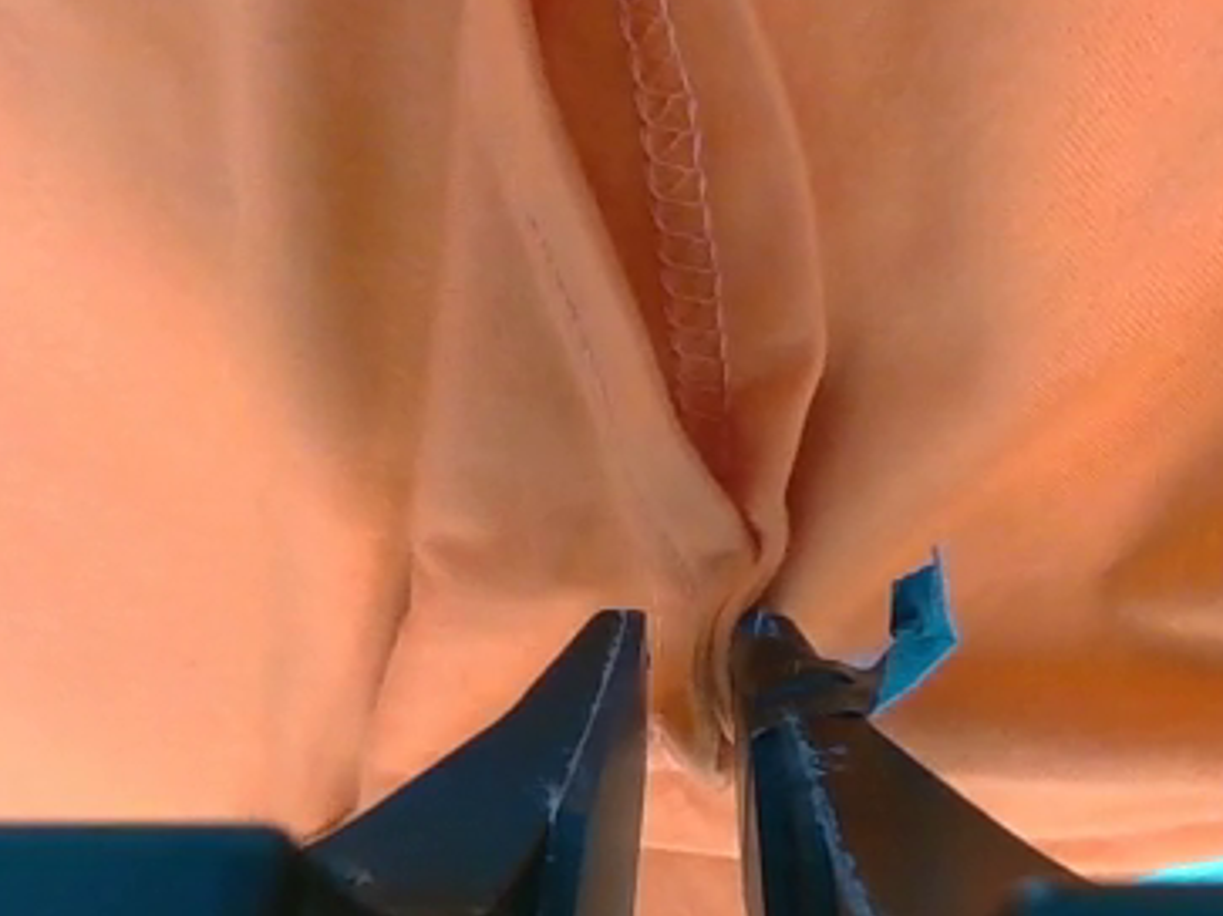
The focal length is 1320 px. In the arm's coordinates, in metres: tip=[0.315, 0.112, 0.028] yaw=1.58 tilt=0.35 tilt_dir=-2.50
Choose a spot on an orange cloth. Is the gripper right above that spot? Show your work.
Orange cloth: at (308, 197)
Spot straight below the gripper: (708, 599)
Gap right in the picture ≈ -0.047 m
Gap up in the picture ≈ 0.043 m
Picture right, in the arm's axes = (cos(yaw), sin(yaw)) = (cos(1.58), sin(1.58)) = (-0.009, 1.000)
Picture up, in the arm's axes = (-sin(yaw), cos(yaw)) = (-1.000, -0.009)
Move = gap right × picture right + gap up × picture up = -0.047 × (-0.009, 1.000) + 0.043 × (-1.000, -0.009) = (-0.043, -0.047) m
Target = tip + move = (0.315, 0.112) + (-0.043, -0.047) = (0.272, 0.065) m
Distance to move = √((-0.043)² + (-0.047)²) = 0.064 m
Lined up (within 0.02 m)? 0.064 ≥ 0.02, so no
